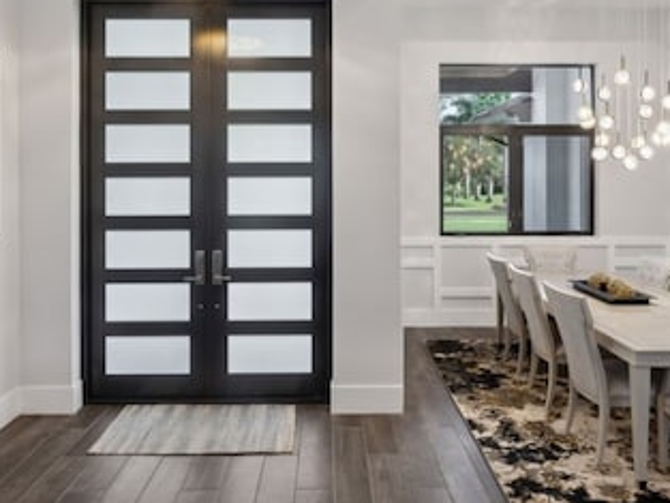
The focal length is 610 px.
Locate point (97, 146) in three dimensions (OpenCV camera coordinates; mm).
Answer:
(-1600, -718, 4042)

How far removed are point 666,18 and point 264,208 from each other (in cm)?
495

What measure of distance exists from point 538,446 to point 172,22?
11.5ft

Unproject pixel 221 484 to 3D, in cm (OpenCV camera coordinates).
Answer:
(-56, 114, 312)

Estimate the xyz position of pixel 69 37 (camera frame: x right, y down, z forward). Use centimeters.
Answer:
(-172, -139, 382)

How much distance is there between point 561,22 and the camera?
20.2ft

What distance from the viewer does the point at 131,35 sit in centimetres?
398

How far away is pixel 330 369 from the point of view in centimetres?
417

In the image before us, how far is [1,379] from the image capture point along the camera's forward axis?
150 inches

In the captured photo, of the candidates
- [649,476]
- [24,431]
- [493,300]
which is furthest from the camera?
[493,300]

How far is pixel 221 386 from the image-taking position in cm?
421

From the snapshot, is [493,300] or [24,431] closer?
[24,431]

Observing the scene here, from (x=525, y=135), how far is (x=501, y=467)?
416 cm

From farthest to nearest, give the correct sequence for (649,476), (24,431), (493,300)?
(493,300) → (24,431) → (649,476)

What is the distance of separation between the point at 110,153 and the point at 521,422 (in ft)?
10.4

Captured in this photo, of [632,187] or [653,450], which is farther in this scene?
[632,187]

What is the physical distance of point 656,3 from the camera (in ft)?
19.2

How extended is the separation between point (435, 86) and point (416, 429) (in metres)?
3.72

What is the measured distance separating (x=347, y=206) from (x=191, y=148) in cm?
113

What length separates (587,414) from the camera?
3.98 metres

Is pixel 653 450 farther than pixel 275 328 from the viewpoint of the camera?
No

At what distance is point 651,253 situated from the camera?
20.8 feet

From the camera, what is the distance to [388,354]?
4012 millimetres
